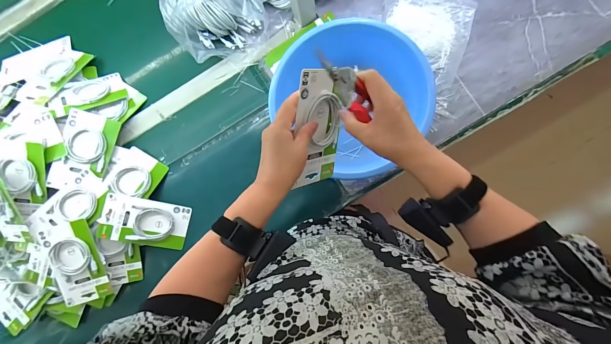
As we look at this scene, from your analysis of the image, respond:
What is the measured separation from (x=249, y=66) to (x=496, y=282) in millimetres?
647

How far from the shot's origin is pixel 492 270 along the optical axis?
314mm

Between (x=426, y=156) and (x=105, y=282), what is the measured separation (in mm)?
723

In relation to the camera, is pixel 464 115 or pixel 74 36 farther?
pixel 74 36

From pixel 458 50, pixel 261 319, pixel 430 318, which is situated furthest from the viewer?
pixel 458 50

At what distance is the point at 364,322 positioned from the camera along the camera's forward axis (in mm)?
204

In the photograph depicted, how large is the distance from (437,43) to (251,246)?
0.58 meters

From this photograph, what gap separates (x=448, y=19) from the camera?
0.66 m

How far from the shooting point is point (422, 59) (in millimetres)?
537

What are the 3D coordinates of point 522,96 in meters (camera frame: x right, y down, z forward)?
(0.463, -0.162, 0.632)

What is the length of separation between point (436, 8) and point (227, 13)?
476mm

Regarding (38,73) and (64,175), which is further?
(38,73)

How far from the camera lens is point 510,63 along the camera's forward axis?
64.3 centimetres

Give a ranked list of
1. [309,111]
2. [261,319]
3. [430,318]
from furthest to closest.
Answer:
[309,111]
[261,319]
[430,318]

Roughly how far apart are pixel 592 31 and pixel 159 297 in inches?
36.90

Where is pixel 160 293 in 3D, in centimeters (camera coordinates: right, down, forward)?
(-16.1, 13.5, 33.0)

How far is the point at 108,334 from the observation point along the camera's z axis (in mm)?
262

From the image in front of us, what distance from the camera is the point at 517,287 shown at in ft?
1.00

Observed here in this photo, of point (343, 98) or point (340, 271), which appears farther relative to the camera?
point (343, 98)

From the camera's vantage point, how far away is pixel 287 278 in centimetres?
26.9

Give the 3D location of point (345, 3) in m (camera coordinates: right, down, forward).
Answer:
(0.096, -0.401, 0.704)

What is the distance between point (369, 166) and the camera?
0.65 meters

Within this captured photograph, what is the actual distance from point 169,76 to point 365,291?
769 mm
